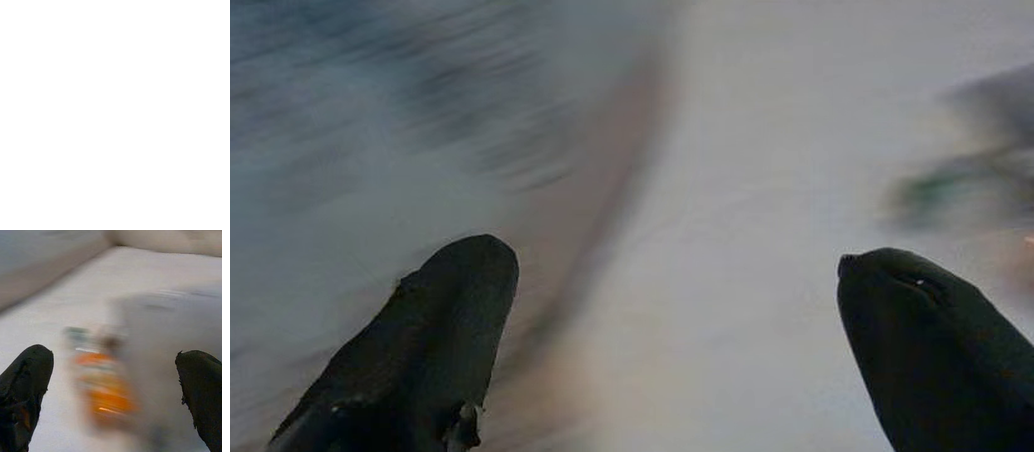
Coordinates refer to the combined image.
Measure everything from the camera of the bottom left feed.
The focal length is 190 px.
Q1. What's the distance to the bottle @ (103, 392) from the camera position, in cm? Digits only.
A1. 21.7

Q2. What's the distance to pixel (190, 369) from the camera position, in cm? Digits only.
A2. 9.2

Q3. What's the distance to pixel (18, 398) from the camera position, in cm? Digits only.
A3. 6.3

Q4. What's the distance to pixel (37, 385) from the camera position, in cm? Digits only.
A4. 7.7

